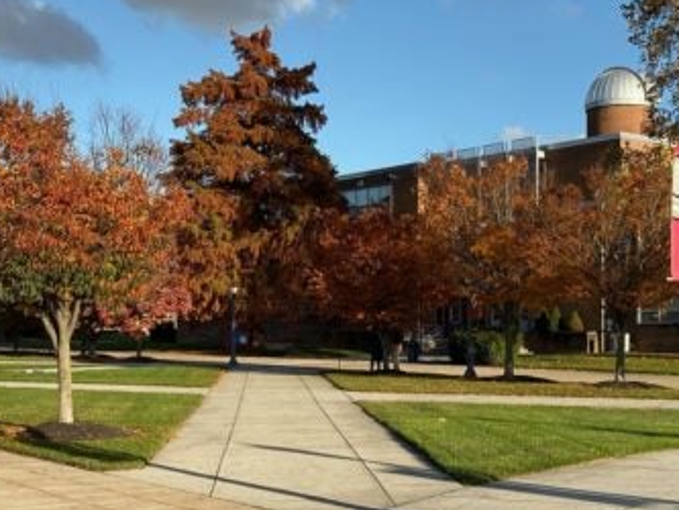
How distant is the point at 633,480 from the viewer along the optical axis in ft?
41.2

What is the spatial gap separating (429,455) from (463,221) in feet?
59.0

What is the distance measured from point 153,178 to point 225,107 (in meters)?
11.0

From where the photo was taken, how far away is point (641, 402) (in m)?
24.6

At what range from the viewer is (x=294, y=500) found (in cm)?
1177

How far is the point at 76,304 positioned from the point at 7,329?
41.1 meters

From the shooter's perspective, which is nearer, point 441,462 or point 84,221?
point 441,462

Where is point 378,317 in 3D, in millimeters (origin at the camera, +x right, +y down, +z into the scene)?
(1122, 1778, 33761)

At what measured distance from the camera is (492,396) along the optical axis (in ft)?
86.1

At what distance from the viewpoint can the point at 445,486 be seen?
12.5 meters

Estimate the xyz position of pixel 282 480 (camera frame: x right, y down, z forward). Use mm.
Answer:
(-619, 2482, 13143)

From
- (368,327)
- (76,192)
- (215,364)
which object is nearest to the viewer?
(76,192)

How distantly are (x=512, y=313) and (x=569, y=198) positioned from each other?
395cm

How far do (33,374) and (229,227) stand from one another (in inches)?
702

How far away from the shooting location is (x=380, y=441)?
55.1ft

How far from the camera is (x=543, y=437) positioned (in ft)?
54.0

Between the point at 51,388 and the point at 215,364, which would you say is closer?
the point at 51,388

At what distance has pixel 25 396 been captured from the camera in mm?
25534

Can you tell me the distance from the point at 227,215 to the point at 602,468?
39.7 m

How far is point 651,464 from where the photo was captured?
45.6 ft

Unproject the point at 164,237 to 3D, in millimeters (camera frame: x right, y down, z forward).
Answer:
(-2810, -283, 19258)

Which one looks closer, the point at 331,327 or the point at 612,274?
the point at 612,274

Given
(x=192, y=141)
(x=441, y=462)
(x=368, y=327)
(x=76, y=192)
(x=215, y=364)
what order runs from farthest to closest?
1. (x=192, y=141)
2. (x=215, y=364)
3. (x=368, y=327)
4. (x=76, y=192)
5. (x=441, y=462)
